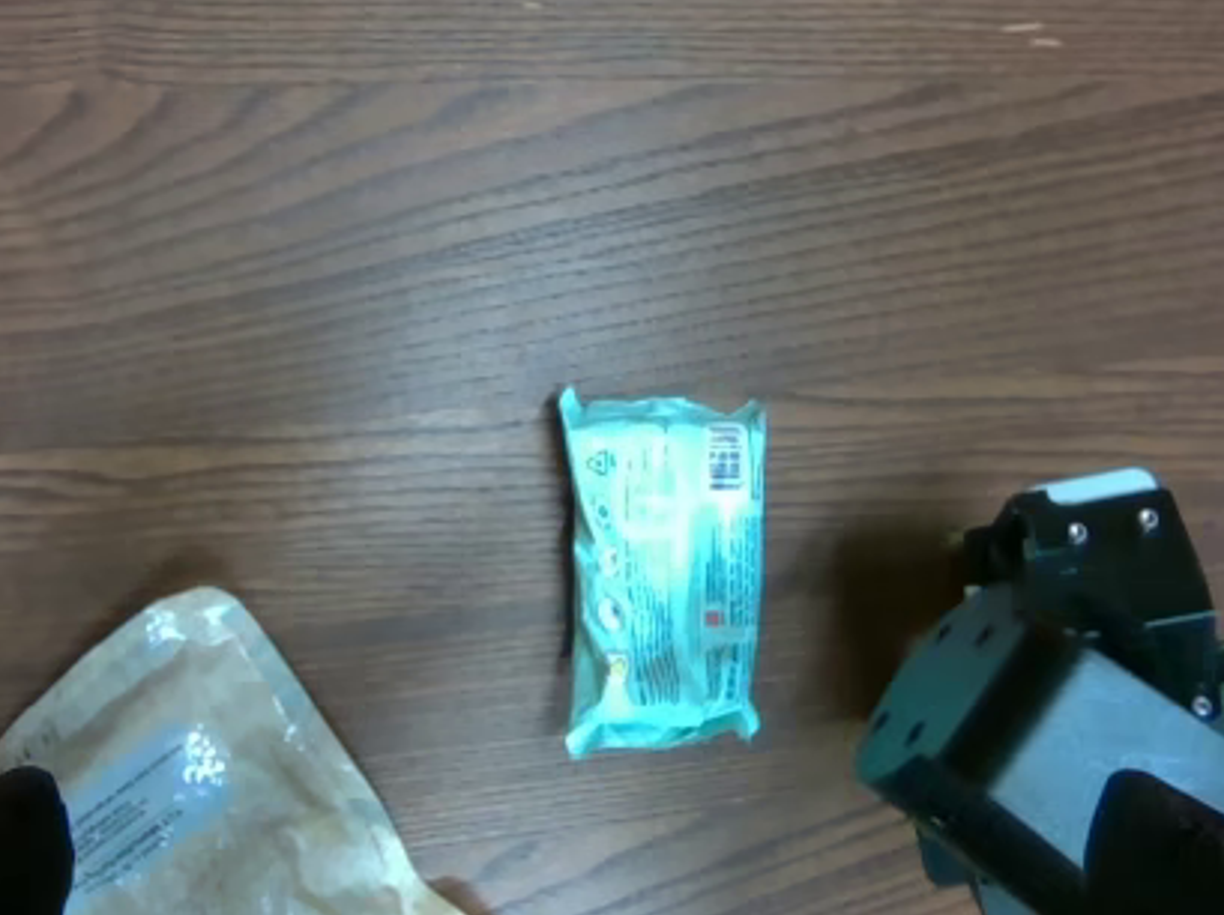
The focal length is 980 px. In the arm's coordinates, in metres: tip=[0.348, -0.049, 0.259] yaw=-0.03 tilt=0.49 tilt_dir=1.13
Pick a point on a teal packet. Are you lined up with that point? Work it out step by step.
Teal packet: at (665, 458)
Spot straight below the gripper: (404, 564)
Offset right in the image: about 0.090 m
Offset up in the image: about 0.040 m
Image right, in the arm's axes = (cos(yaw), sin(yaw)) = (cos(-0.03), sin(-0.03)) = (1.000, -0.030)
Image up, in the arm's axes = (-sin(yaw), cos(yaw)) = (0.030, 1.000)
Move = offset right * image right + offset up * image up = 0.090 * (1.000, -0.030) + 0.040 * (0.030, 1.000) = (0.091, 0.037) m
Goal = tip + move = (0.348, -0.049) + (0.091, 0.037) = (0.439, -0.012) m
Distance to move = sqrt(0.091^2 + 0.037^2) = 0.098 m
Lined up (within 0.02 m)? 0.098 >= 0.02, so no
